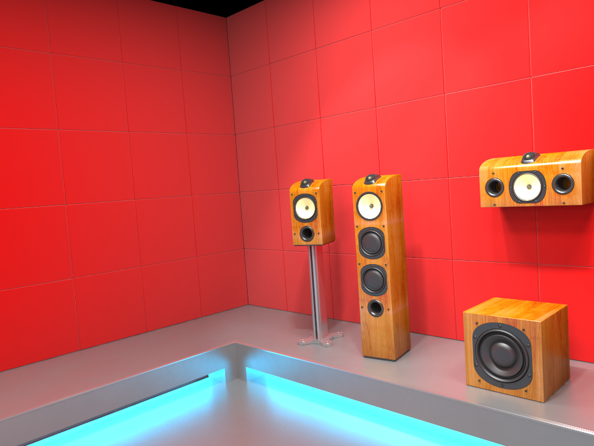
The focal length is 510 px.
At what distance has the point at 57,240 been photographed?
342 cm

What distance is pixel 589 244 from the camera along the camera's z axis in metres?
2.60

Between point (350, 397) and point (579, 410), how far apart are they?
3.62 ft

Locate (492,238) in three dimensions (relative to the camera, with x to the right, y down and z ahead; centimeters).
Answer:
(112, 9, 295)

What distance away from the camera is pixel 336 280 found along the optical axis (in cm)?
382

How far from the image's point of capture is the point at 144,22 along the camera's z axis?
3.87 metres

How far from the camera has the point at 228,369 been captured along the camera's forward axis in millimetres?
3427

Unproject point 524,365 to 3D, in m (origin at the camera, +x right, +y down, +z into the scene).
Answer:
(1.01, 0.63, 2.28)

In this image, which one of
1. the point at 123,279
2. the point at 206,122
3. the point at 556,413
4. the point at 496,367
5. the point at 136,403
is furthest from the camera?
the point at 206,122

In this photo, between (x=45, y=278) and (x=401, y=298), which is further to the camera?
(x=45, y=278)

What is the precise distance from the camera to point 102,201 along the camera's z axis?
143 inches

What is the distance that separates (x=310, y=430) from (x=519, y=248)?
1500mm

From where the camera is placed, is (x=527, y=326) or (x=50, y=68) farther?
(x=50, y=68)

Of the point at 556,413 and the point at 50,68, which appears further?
the point at 50,68

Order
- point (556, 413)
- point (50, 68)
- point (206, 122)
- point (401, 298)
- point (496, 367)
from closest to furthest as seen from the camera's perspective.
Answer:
point (556, 413) < point (496, 367) < point (401, 298) < point (50, 68) < point (206, 122)

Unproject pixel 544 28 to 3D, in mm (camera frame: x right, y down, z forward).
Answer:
(1275, -1000, 2651)

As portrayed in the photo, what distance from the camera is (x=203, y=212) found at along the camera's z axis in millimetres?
4246

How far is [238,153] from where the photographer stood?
4474mm

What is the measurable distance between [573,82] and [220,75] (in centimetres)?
277

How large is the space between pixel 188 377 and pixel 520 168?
2.27 m

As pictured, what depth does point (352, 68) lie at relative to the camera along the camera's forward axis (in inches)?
139

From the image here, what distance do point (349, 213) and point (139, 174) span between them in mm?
1586

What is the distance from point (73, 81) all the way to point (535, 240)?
10.1 ft
